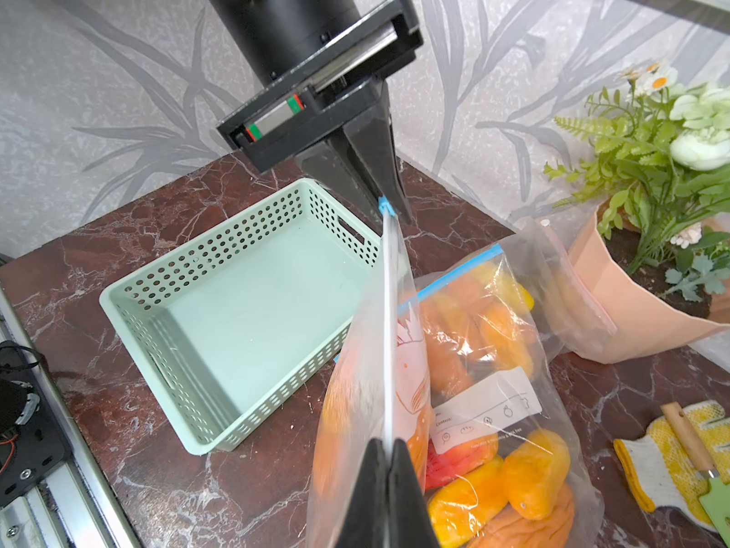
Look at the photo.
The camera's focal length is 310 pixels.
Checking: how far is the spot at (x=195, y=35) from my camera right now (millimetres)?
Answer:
606
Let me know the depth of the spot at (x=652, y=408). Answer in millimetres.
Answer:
436
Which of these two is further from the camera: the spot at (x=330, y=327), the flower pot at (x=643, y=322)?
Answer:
spot at (x=330, y=327)
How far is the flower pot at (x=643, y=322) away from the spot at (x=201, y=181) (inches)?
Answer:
30.3
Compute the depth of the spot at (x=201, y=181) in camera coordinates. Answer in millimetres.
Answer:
657
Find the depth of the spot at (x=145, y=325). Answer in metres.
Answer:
0.471
